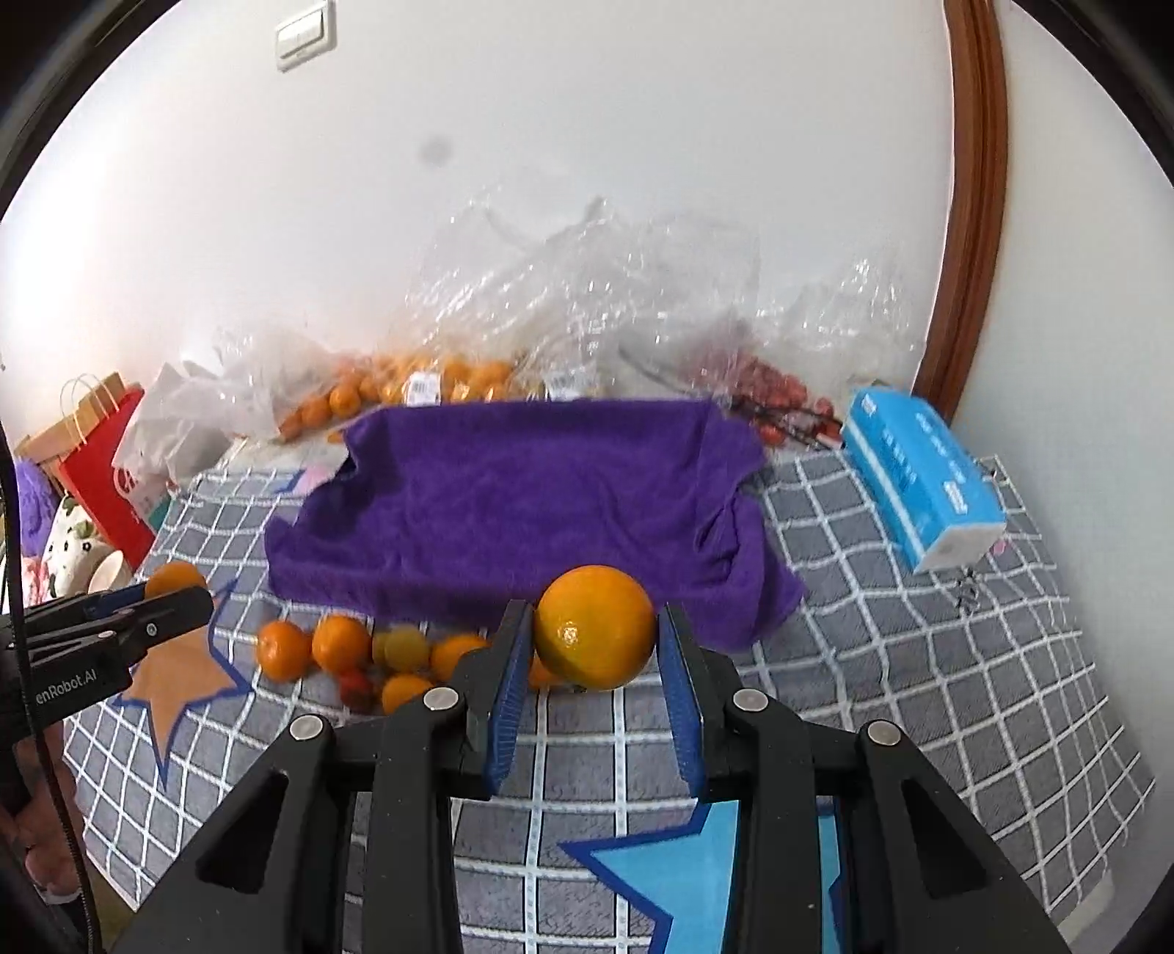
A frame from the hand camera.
Which of the blue tissue pack or the round orange fruit located at (593, 617) would throw a shadow covering less area if both stood equally far from a single light? Format: JSON

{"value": "the round orange fruit"}

Does moving the round orange fruit located at (593, 617) rightward, as the camera sees it, eat into the gap between it and the blue tissue pack? Format: JSON

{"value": "yes"}

To make the blue tissue pack's bounding box enclose the round orange fruit located at (593, 617) as well, do you extend it on the left or right side? Format: JSON

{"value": "left"}

Is `depth(the round orange fruit located at (593, 617)) - depth(the blue tissue pack)` positive or negative? Format: JSON

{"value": "negative"}

If a camera's view just spans the round orange fruit located at (593, 617), would the blue tissue pack at that same distance fit inside it too? Format: JSON

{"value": "no"}

